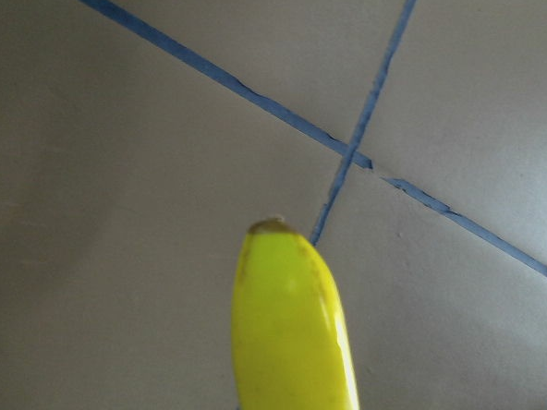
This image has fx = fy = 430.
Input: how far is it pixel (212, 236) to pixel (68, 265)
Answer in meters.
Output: 0.098 m
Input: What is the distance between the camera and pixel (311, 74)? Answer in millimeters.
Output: 341 mm
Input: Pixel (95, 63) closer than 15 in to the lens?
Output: yes
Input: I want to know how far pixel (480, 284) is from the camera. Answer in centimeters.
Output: 43.8 cm
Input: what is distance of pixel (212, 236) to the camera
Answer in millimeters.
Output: 320 mm
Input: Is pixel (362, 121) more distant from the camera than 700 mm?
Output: no
